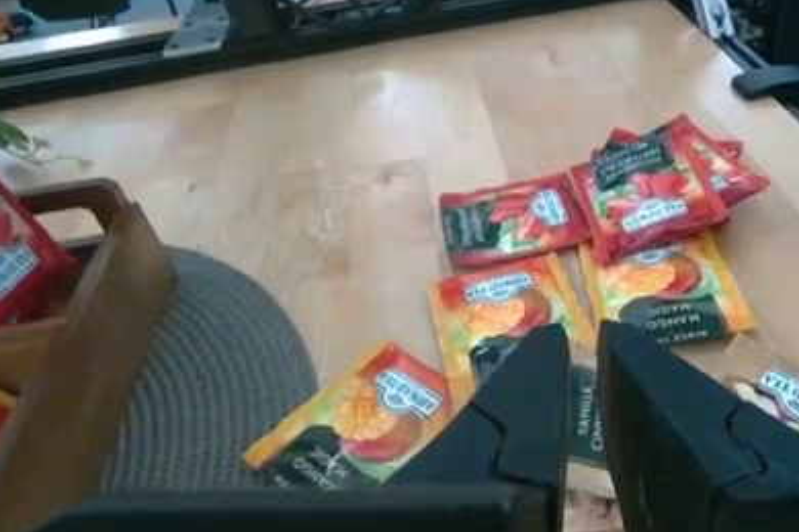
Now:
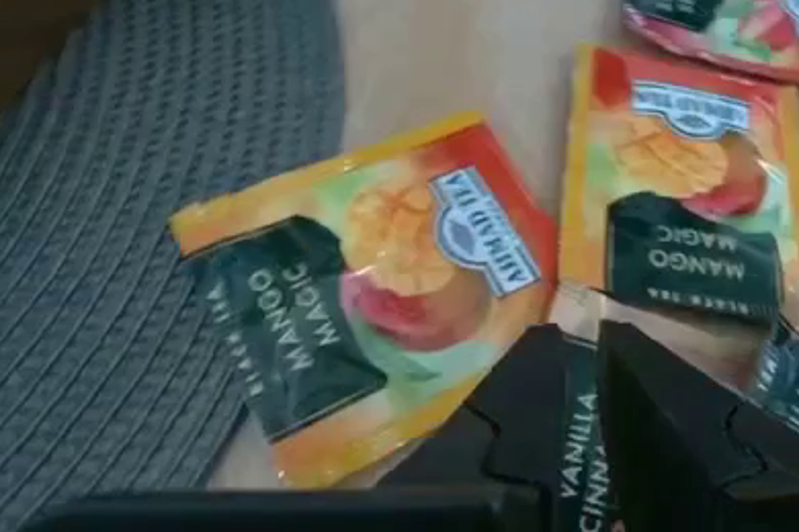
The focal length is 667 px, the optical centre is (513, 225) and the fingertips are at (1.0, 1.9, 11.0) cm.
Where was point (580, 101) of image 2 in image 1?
[437, 310]
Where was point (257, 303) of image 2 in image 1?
[301, 473]
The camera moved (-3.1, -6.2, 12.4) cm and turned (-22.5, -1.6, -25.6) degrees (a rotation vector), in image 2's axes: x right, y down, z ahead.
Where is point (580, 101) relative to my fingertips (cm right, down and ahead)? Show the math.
In image 1: (437, 310)
Lens distortion: small
Without the rotation = (437, 310) rotated by (22.5, 1.6, 25.6) degrees = (482, 13)
Shift in x = 482 − 580 = -98 px
Pixels from centre = 482 − 513 = -31 px
Depth = (focal length × move right − pixels from centre × move ahead) / shift = (667 × (-3.1) − (-31) × 12.4) / (-98) = (-2067.7 − (-384.4)) / (-98) = -1683.3 / (-98) = 17.2 cm
Right of the camera = (x − centre x) × depth / focal length = (580 − 513) × 17.2 / 667 = 1.7 cm
Down from the camera = (y − centre y) × depth / focal length = (101 − 225) × 17.2 / 667 = -3.2 cm
Offset = (right, down, depth) − fingertips = (1.7, -3.2, 17.2) − (1.0, 1.9, 11.0) = (0.7, -5.1, 6.2) cm
Between the fingers? no
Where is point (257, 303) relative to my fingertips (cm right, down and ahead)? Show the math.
In image 1: (301, 473)
Lens distortion: small
Without the rotation = (301, 473) rotated by (22.5, 1.6, 25.6) degrees = (303, 103)
Shift in y = 103 − 303 = -200 px
Pixels from centre = 103 − 225 = -122 px
Depth = (focal length × move down − pixels from centre × move ahead) / shift = (667 × (-6.2) − (-122) × 12.4) / (-200) = (-4135.4 − (-1512.8)) / (-200) = -2622.6 / (-200) = 13.1 cm
Right of the camera = (x − centre x) × depth / focal length = (257 − 513) × 13.1 / 667 = -5.0 cm
Down from the camera = (y − centre y) × depth / focal length = (303 − 225) × 13.1 / 667 = 1.5 cm
Offset = (right, down, depth) − fingertips = (-5.0, 1.5, 13.1) − (1.0, 1.9, 11.0) = (-6.0, -0.4, 2.1) cm
Between the fingers? no
